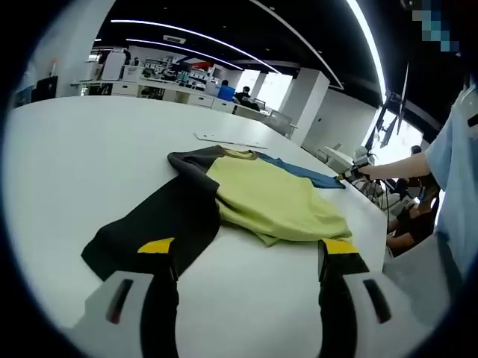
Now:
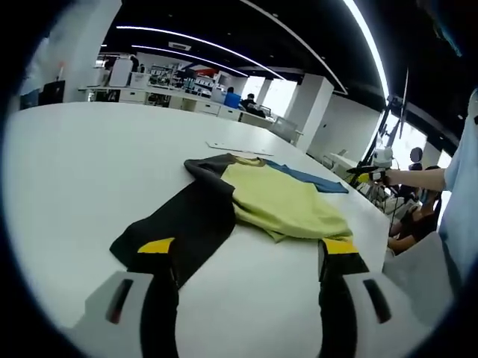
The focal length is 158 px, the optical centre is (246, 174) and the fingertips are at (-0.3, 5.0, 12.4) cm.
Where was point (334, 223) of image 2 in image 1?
[332, 222]
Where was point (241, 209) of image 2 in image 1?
[228, 208]
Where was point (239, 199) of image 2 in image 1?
[225, 197]
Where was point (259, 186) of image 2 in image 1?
[250, 182]
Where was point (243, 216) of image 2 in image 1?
[229, 217]
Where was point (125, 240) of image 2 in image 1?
[98, 244]
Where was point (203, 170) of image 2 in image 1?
[187, 164]
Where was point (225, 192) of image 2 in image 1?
[208, 189]
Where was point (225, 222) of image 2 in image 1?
[208, 223]
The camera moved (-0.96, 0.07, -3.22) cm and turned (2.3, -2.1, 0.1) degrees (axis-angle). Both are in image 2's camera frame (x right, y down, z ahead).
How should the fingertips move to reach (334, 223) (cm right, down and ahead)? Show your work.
Same point in image 1: (332, 222)
Lens distortion: too large to triangulate
Depth by eye ~ 27.3 cm
Right of the camera ~ 17.8 cm
Down from the camera ~ 9.9 cm
From the fingertips = (right, down, depth) - fingertips = (17.8, 9.9, 27.3) - (-0.3, 5.0, 12.4) = (18.1, 4.9, 14.9) cm
Between the fingers? no
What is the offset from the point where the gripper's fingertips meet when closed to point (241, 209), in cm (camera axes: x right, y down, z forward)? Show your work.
Same point in image 1: (228, 208)
Lens distortion: small
Without the rotation = (228, 208) rotated by (-2.3, 2.1, -0.1) degrees = (234, 215)
Parallax in x = 234 - 241 = -7 px, too small to triangulate
Depth by eye ~ 25.4 cm
Right of the camera = (x - centre x) * depth / focal length = (241 - 246) * 25.4 / 158 = -0.8 cm
Down from the camera = (y - centre y) * depth / focal length = (209 - 174) * 25.4 / 158 = 5.6 cm
From the fingertips = (right, down, depth) - fingertips = (-0.8, 5.6, 25.4) - (-0.3, 5.0, 12.4) = (-0.5, 0.6, 13.0) cm
Between the fingers? no
